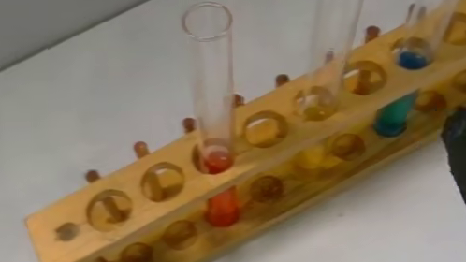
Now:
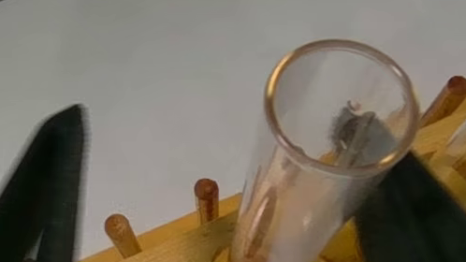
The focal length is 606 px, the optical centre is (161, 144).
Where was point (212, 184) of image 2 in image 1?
[192, 119]
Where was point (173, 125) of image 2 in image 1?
[174, 112]
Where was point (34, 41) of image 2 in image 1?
[78, 69]
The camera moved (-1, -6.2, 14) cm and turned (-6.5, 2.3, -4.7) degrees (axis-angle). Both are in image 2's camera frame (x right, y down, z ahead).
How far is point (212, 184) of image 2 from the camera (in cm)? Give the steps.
Match in image 1: (192, 119)
Lens distortion: small
With the camera's turn undone = (192, 119) rotated by (6.5, -2.3, 4.7) degrees = (173, 51)
Parallax in y = 51 - 184 = -133 px
Pixels from centre = 51 - 144 = -93 px
Depth = (focal length × move down - pixels from centre × move ahead) / parallax = (606 × (-6.2) - (-93) × 14) / (-133) = (-3757.2 - (-1302)) / (-133) = -2455.2 / (-133) = 18.5 cm
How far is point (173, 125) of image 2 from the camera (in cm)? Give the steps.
Match in image 1: (174, 112)
Lens distortion: small
With the camera's turn undone = (174, 112) rotated by (6.5, -2.3, 4.7) degrees = (155, 43)
Parallax in y = 43 - 125 = -82 px
Pixels from centre = 43 - 144 = -101 px
Depth = (focal length × move down - pixels from centre × move ahead) / parallax = (606 × (-6.2) - (-101) × 14) / (-82) = (-3757.2 - (-1414)) / (-82) = -2343.2 / (-82) = 28.6 cm
